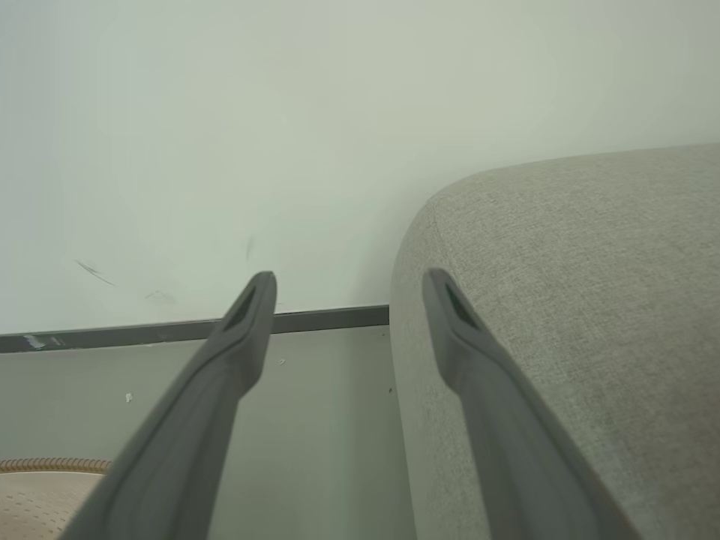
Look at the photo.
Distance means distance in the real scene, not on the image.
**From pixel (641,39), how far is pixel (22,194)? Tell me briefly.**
~73.5 centimeters

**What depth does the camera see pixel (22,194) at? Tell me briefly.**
It's roughly 44.3 centimeters from the lens.

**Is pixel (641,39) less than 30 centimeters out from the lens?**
No.

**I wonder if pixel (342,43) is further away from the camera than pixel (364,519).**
No.

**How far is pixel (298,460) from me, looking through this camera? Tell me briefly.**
Approximately 47.5 centimeters.

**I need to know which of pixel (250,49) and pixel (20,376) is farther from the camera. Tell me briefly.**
Pixel (20,376) is more distant.

